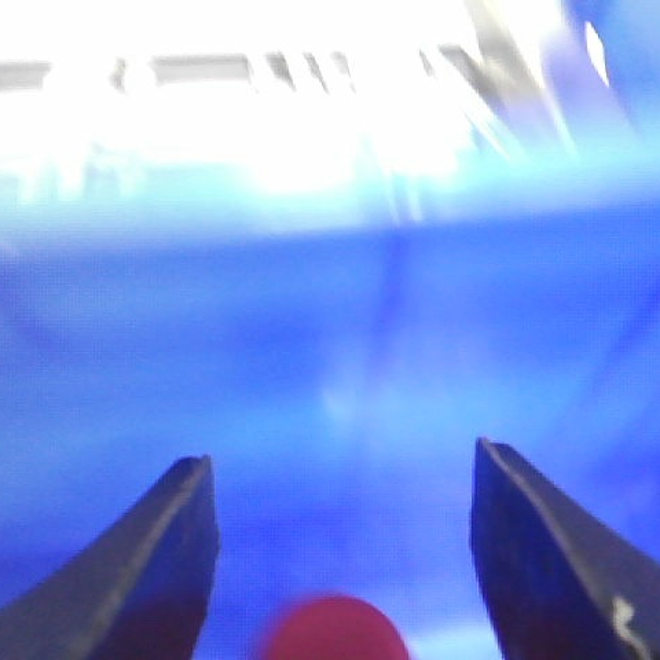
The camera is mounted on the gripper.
Which horizontal and vertical shift centers the end effector on the dark red domed push button located at [329, 626]?
A: left: 3 mm and up: 57 mm
B: left: 3 mm and down: 57 mm
B

How far in the gripper's pointing direction does the dark red domed push button located at [329, 626] lie beyond the fingertips?
A: 49 mm
B: 17 mm
C: 29 mm
C

